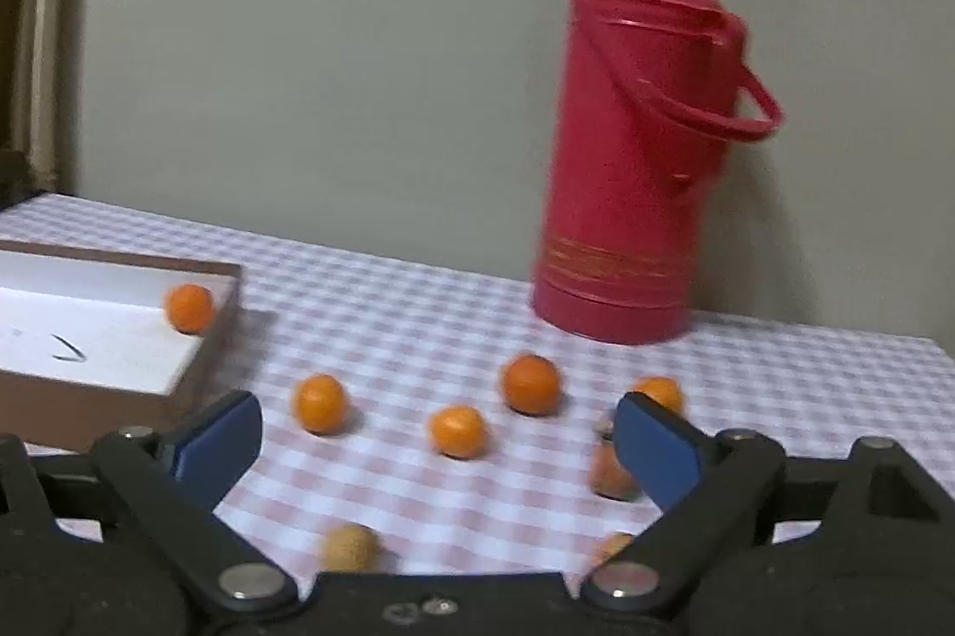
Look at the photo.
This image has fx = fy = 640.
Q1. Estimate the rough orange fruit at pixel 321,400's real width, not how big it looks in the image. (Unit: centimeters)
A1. 3.2cm

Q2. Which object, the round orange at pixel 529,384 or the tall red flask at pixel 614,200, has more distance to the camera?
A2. Looks like the tall red flask.

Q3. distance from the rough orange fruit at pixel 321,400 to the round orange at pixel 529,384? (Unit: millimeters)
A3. Roughly 131mm in a straight line.

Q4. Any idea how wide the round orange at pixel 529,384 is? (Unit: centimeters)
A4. Close to 3.8cm.

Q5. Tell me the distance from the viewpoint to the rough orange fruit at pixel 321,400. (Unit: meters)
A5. Around 0.351m.

